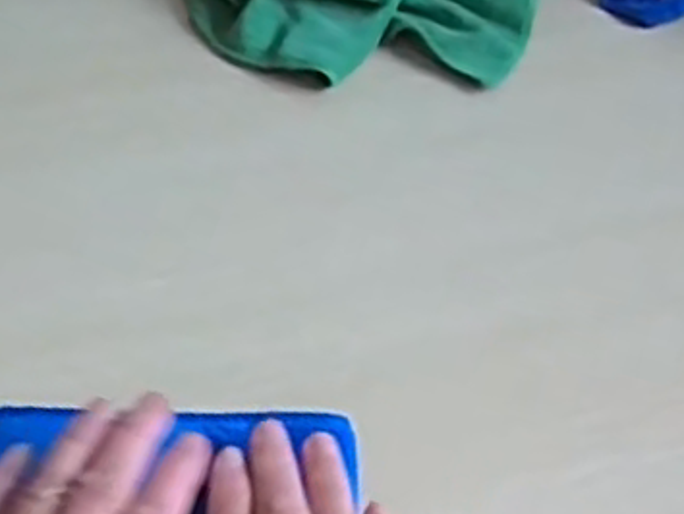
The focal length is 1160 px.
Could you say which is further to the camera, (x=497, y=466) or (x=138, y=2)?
(x=138, y=2)

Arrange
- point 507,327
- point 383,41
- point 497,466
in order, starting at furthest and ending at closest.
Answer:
1. point 383,41
2. point 507,327
3. point 497,466

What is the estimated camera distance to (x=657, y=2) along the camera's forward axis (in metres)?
0.715

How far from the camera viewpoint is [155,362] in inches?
20.93

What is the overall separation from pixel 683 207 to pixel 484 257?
0.108m

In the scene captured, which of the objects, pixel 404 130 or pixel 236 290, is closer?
pixel 236 290

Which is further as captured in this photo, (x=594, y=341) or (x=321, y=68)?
(x=321, y=68)

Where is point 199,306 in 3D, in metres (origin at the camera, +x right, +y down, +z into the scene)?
(-0.067, 0.023, 0.548)

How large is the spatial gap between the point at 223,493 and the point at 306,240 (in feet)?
0.594

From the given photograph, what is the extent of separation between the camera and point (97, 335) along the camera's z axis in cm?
53.7

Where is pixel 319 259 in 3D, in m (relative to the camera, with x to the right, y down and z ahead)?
(-0.011, 0.001, 0.571)

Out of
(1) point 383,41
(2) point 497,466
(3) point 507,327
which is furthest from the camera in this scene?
(1) point 383,41

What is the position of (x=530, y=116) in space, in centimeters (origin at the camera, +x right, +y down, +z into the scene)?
(10.6, -7.9, 64.4)

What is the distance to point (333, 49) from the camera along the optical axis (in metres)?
0.662

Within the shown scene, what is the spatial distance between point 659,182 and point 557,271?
0.084 metres

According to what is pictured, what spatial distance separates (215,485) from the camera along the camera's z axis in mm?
427

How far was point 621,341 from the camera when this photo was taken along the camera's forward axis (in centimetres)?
53.6

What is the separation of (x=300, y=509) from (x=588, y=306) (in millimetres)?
199

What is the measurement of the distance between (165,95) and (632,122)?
0.258m

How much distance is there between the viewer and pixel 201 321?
0.544 metres

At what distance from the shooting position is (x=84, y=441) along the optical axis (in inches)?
16.48

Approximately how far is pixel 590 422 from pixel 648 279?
3.46 inches

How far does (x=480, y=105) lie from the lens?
2.137ft
